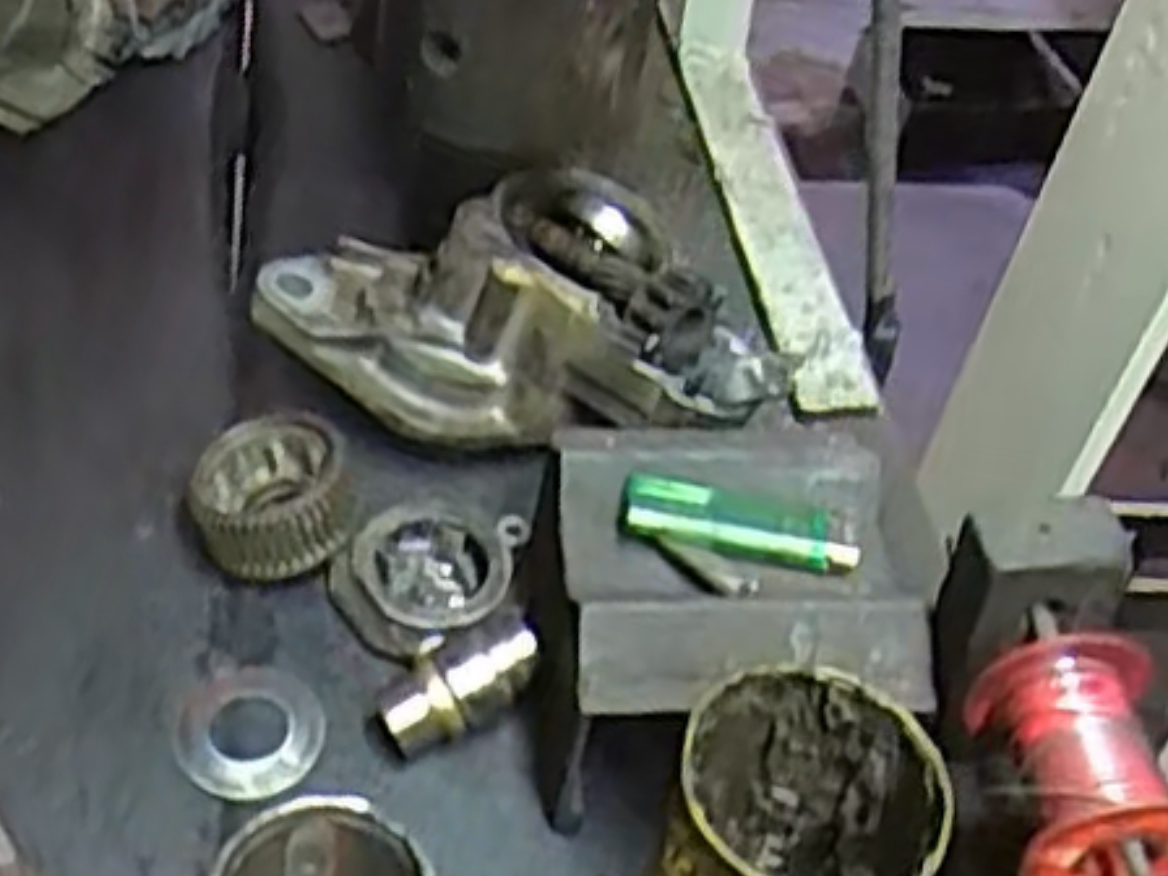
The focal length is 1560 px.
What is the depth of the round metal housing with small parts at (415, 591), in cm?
58.8
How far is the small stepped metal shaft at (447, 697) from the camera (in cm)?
53.9
